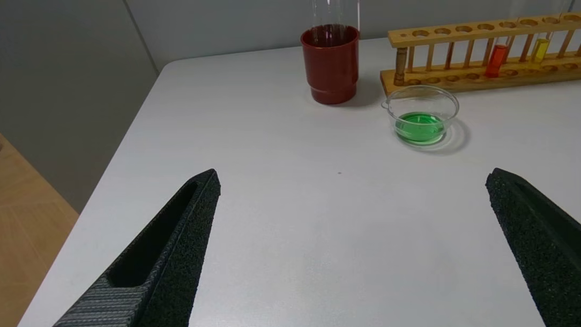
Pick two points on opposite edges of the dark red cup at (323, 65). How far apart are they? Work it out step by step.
Actual size: about 7.3 cm
Edge pixels: (305, 67), (358, 64)
Size in the image = sqrt((358 - 305)^2 + (67 - 64)^2) = 53 px
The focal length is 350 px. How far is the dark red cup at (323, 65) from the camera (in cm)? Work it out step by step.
Depth = focal length * actual size / size in the image = 350 * 7.3 / 53 = 48.2 cm
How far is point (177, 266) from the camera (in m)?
0.087
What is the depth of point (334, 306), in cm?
29.7
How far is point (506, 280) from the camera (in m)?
0.299
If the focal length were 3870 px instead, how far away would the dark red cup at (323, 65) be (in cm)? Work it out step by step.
Depth = focal length * actual size / size in the image = 3870 * 7.3 / 53 = 533.0 cm
